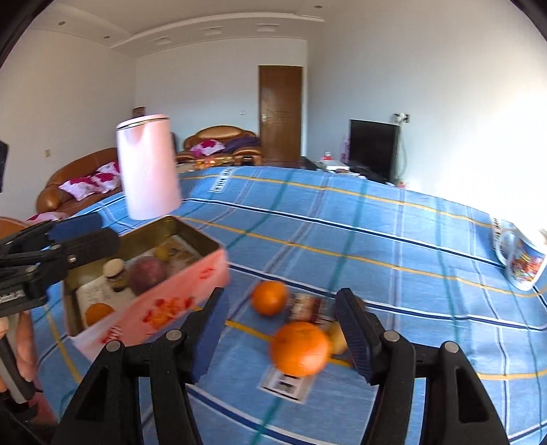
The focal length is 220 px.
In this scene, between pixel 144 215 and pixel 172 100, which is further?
pixel 172 100

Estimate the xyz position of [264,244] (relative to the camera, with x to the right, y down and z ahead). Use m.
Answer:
(-0.013, 0.032, 0.320)

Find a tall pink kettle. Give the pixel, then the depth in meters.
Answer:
(148, 171), 0.385 meters

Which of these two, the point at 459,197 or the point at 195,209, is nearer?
the point at 195,209

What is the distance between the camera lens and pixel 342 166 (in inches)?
81.64

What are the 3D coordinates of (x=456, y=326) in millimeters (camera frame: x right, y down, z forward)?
(197, 109, 153)

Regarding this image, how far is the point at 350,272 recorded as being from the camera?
0.848 ft

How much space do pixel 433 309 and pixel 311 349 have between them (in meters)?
0.16

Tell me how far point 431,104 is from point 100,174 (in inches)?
128.03

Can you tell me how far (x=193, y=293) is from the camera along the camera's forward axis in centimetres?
20.9

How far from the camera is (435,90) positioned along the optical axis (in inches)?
36.56

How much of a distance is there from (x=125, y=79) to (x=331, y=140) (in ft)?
13.27

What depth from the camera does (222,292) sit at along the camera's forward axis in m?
0.10

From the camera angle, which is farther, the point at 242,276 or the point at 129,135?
the point at 129,135

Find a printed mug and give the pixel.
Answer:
(521, 260)

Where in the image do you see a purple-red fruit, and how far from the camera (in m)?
[148, 275], 0.197 m

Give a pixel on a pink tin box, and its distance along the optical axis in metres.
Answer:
(178, 293), 0.193 metres

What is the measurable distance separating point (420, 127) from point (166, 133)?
5.099ft

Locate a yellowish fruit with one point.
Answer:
(337, 337)

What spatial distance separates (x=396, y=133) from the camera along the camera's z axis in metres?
1.26

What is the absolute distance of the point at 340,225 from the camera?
35.7 centimetres

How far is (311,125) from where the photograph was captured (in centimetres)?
378.5
